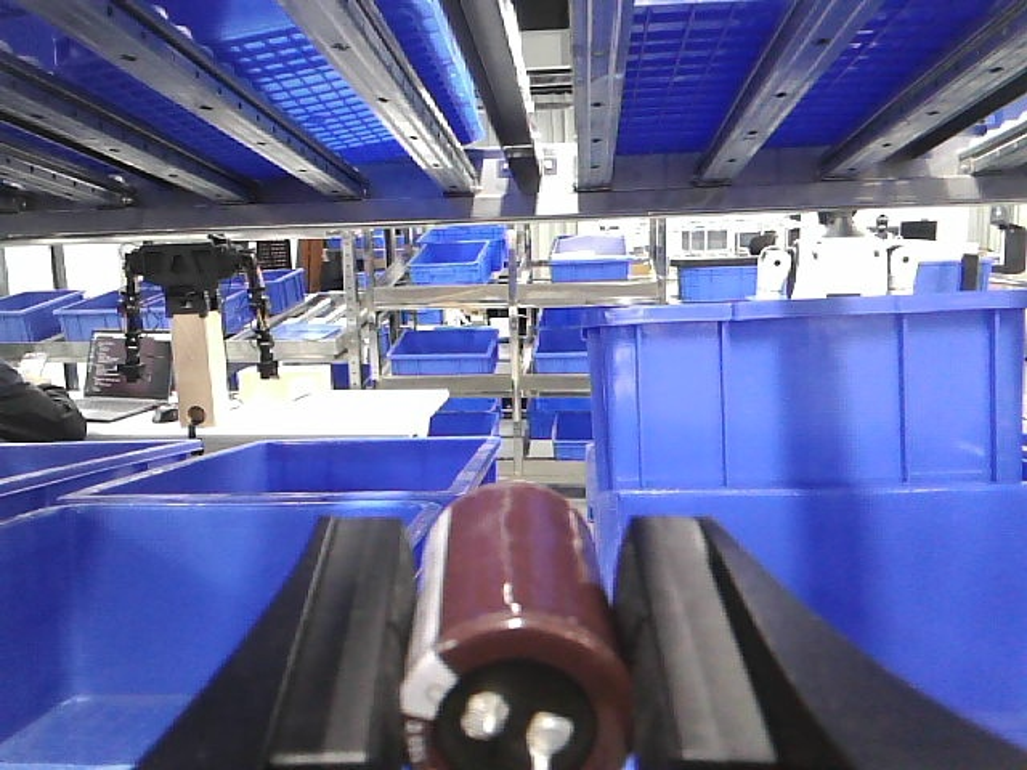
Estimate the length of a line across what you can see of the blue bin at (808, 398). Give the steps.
Physical size ≈ 14.2 cm
Opposite edges: (806, 301), (810, 487)
Size in the image = √((810 − 806)² + (487 − 301)²) = 186 px
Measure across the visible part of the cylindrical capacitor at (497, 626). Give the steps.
Physical size ≈ 2.4 cm
Opposite edges: (414, 626), (612, 626)
Size in the image = 612 − 414 = 198 px
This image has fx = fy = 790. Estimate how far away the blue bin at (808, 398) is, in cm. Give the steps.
Distance = focal length × physical size / size in the image = 790 × 14.2 / 186 = 60.3 cm
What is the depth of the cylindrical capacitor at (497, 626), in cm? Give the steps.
Distance = focal length × physical size / size in the image = 790 × 2.4 / 198 = 9.6 cm
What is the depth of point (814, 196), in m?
0.929
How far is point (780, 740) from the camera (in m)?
0.073
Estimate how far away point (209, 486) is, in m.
0.935
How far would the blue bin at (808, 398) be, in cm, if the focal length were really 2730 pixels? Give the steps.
Distance = focal length × physical size / size in the image = 2730 × 14.2 / 186 = 208.4 cm
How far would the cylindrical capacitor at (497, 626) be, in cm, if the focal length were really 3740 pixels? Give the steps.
Distance = focal length × physical size / size in the image = 3740 × 2.4 / 198 = 45.3 cm
